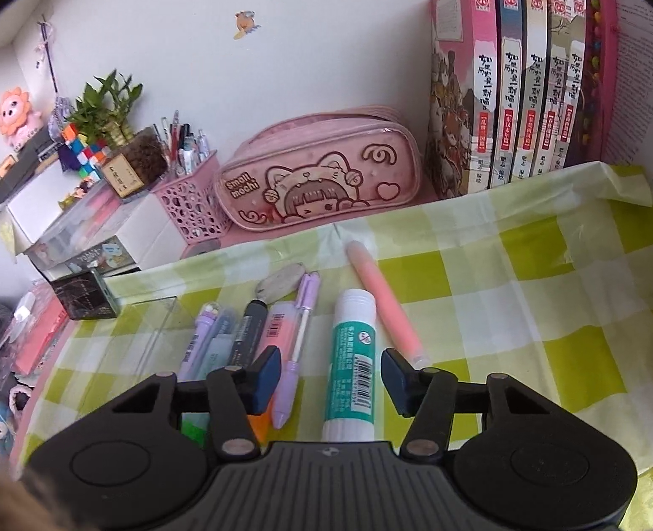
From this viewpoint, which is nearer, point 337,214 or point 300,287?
point 300,287

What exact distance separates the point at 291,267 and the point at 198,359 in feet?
0.387

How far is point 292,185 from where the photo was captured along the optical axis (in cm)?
31.7

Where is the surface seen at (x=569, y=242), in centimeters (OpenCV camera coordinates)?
(19.9, -2.1, 20.1)

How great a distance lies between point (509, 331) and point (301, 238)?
0.206 m

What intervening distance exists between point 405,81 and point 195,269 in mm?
318

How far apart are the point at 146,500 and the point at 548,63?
0.269m

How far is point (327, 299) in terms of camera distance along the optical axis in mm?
260

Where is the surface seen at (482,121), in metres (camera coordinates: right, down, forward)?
(0.107, -0.101, 0.182)

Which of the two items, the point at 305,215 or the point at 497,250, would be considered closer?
the point at 497,250

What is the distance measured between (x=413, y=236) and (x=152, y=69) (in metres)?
0.383

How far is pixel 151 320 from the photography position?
317mm

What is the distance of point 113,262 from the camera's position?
0.323 metres

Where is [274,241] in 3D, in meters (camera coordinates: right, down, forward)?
(-0.051, -0.024, 0.308)

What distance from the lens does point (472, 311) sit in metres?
0.206

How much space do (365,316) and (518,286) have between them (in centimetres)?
12.0

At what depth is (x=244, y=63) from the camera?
309mm

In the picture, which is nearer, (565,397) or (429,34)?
(565,397)

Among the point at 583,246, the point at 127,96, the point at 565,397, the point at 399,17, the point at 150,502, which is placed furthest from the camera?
the point at 127,96

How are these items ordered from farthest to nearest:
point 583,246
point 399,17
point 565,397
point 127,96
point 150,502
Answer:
point 127,96
point 399,17
point 583,246
point 565,397
point 150,502

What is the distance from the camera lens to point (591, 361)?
0.139m

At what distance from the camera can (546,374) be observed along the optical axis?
0.150 m

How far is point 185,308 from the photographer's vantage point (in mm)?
312
